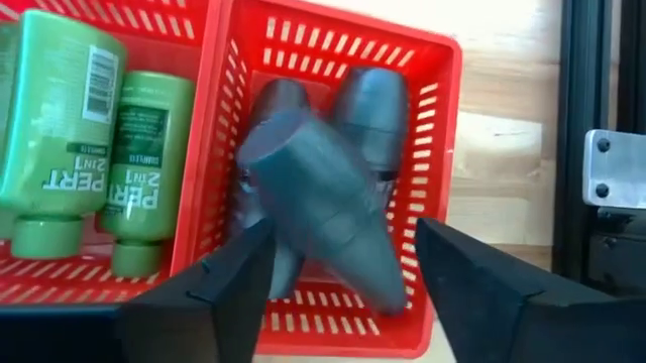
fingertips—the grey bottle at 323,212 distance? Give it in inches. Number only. 0.6
